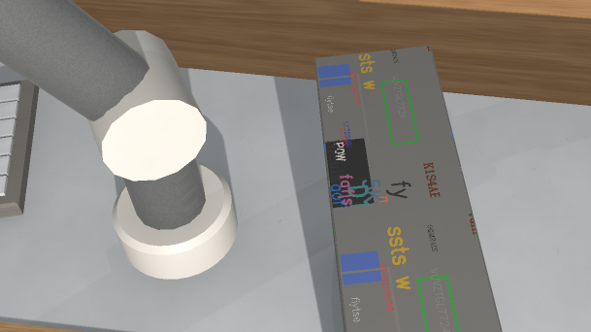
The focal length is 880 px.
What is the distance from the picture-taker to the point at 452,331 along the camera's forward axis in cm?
34.4

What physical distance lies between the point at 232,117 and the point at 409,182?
0.294 m

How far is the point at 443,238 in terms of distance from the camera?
374 millimetres

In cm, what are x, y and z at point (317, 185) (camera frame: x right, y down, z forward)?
(1.6, 1.4, 61.7)

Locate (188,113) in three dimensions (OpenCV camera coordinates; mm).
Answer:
(-58, -29, 483)

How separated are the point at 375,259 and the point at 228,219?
21.3 cm

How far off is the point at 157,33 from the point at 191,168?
479mm

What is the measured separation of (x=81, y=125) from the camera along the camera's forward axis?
680mm

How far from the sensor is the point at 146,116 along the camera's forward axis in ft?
1.552

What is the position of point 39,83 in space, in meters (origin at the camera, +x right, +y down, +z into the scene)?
(-0.130, -0.042, 0.452)

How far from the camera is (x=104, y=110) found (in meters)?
0.472

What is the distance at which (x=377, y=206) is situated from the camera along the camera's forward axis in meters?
0.389

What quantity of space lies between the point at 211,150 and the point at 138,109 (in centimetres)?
18.4

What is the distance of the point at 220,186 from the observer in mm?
579

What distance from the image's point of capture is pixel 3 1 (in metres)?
0.407

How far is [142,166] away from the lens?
49.7 cm
